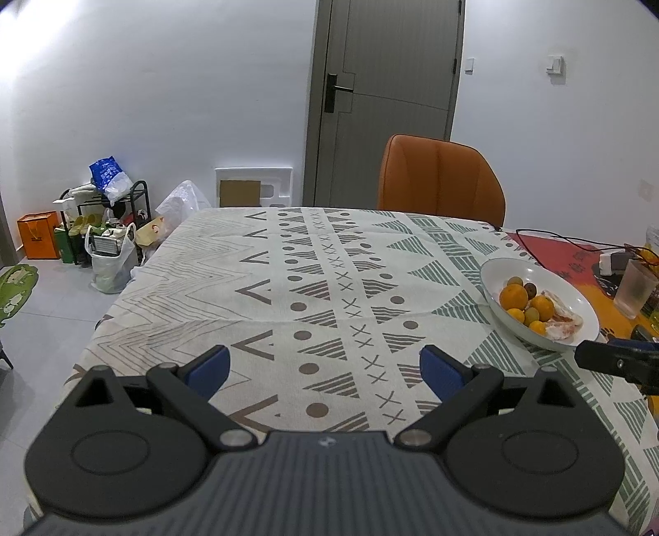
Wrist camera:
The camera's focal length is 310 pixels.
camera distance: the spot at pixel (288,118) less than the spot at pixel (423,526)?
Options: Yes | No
No
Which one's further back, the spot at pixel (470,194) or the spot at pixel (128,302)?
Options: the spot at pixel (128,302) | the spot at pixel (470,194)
the spot at pixel (470,194)
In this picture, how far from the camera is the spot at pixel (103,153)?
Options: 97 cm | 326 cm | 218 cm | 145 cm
145 cm
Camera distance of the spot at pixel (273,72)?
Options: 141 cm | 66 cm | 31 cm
141 cm
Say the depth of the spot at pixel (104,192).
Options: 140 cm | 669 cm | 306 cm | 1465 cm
140 cm
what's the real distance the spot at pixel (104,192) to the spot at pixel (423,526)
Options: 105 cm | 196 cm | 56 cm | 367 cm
196 cm
